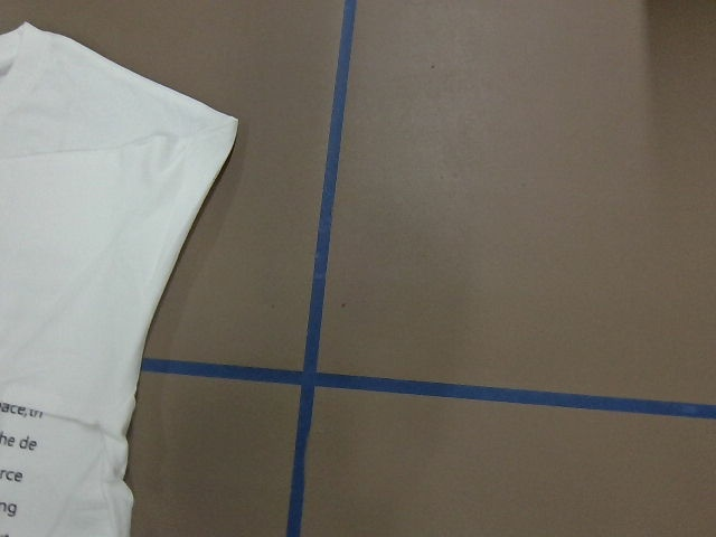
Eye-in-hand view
Prompt: Estimate the camera's range to the spot at <41, 232>.
a: 0.620 metres
b: 0.412 metres
c: 0.274 metres
Response: b

Prompt: Distance of the spot at <694, 95> from the lens?
a: 0.257 metres
b: 0.424 metres
Response: b

Prompt: How far does the spot at <355, 356> lie from the point of view of this shot?
a: 0.727 metres
b: 0.388 metres
Response: b

Prompt: Tell me how far it is between the spot at <2, 59> and the spot at <694, 95>.
a: 0.586 metres
b: 1.090 metres
c: 2.026 metres
Response: a

